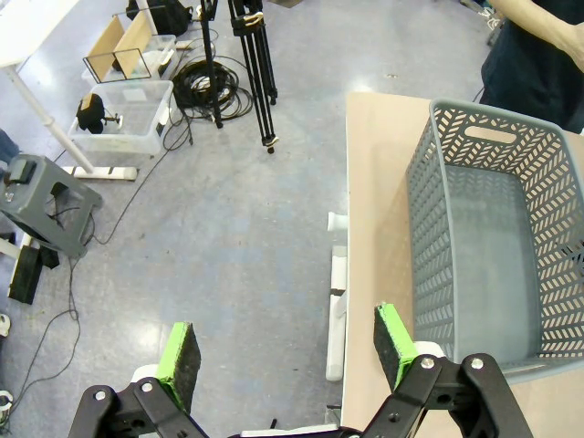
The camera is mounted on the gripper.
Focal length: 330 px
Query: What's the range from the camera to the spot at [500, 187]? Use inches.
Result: 16.8
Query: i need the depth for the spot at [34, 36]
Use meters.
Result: 0.630
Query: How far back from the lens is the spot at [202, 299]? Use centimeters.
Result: 123.2
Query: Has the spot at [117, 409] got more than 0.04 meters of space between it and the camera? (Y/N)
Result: Y
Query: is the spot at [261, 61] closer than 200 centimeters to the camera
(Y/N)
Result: Y
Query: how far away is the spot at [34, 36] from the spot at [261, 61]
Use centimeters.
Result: 90.9
